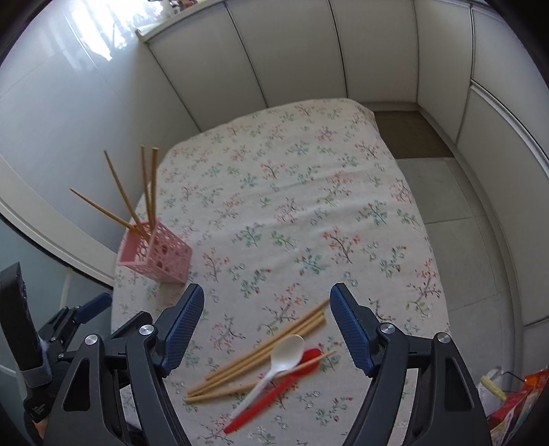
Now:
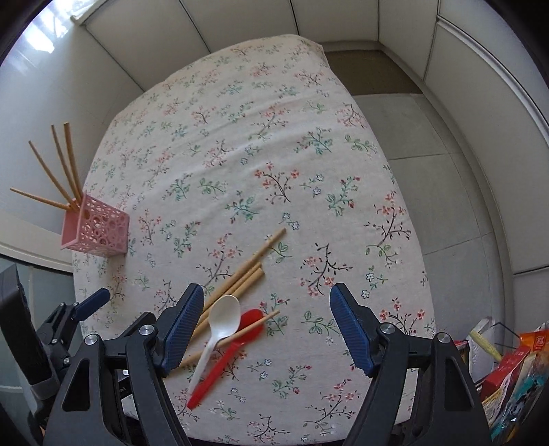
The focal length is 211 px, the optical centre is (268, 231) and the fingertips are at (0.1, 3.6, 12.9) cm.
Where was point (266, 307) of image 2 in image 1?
[323, 348]
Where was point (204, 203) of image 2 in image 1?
[275, 254]
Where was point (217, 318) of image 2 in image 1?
[279, 354]
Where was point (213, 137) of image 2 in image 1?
[283, 194]
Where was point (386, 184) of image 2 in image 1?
[426, 253]
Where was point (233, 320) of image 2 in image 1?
[294, 357]
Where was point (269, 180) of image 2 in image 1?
[335, 243]
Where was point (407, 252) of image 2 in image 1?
[437, 308]
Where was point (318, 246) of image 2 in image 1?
[370, 300]
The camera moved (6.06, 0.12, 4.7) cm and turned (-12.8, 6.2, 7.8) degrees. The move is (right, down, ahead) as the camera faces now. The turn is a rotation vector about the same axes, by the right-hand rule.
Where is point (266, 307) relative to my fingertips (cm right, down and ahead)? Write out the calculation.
In image 1: (323, 348)
Lens distortion: too large to triangulate
Depth by eye: about 21.8 cm
Right of the camera: about -0.2 cm
Down from the camera: about 8.3 cm
From the fingertips = (right, down, depth) - fingertips = (-0.2, 8.3, 21.8) - (0.1, 3.6, 12.9) = (-0.3, 4.7, 8.9) cm
Between the fingers? no
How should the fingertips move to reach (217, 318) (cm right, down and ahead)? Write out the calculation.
In image 1: (279, 354)
Lens distortion: too large to triangulate
Depth by eye: about 21.5 cm
Right of the camera: about -5.7 cm
Down from the camera: about 9.6 cm
From the fingertips = (right, down, depth) - fingertips = (-5.7, 9.6, 21.5) - (0.1, 3.6, 12.9) = (-5.8, 6.0, 8.6) cm
Between the fingers? no
